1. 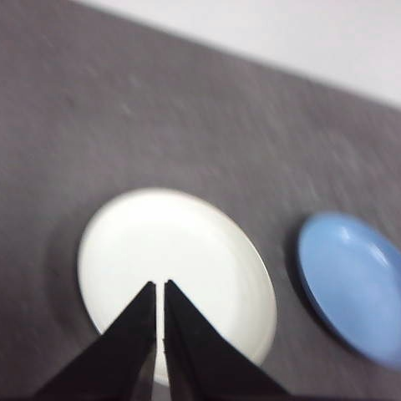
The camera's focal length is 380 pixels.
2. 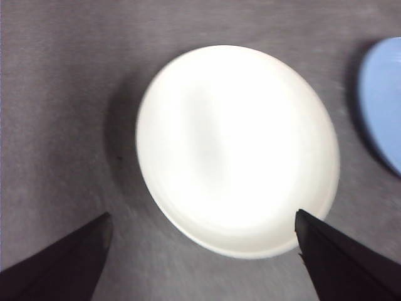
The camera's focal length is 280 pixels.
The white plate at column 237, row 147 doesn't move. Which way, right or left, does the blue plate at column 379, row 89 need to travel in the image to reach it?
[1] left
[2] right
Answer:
[1]
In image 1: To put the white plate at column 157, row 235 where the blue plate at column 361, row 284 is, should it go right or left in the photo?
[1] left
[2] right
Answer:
[2]
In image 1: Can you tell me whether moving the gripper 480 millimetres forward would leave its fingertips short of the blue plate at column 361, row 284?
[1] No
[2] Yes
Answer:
[1]
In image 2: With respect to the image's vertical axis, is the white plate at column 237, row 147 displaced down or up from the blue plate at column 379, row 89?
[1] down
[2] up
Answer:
[1]
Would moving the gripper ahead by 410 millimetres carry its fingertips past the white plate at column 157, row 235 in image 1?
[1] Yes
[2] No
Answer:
[1]
